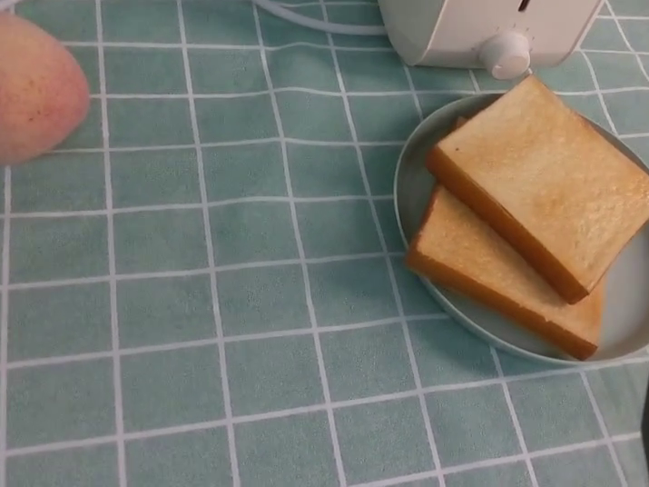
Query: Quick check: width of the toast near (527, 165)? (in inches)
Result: That'd be about 4.3 inches.
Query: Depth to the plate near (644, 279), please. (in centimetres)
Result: The plate near (644, 279) sits about 48.5 centimetres away.
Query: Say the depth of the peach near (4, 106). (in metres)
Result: 0.379 metres.
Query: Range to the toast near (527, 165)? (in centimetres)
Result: Roughly 45.9 centimetres from the viewpoint.
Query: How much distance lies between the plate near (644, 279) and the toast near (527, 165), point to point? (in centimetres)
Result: Estimated: 10.3 centimetres.
